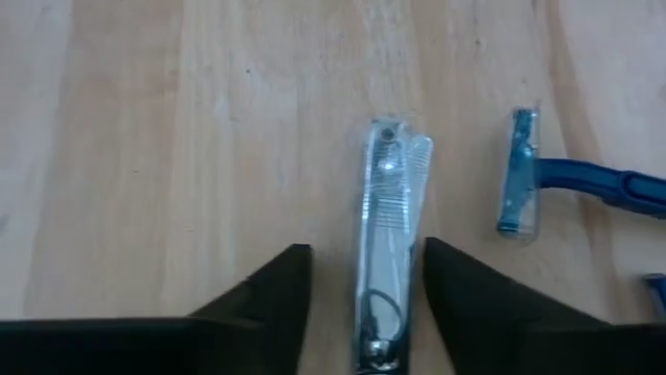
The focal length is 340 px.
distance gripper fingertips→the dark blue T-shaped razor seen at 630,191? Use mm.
Roughly 75 mm.

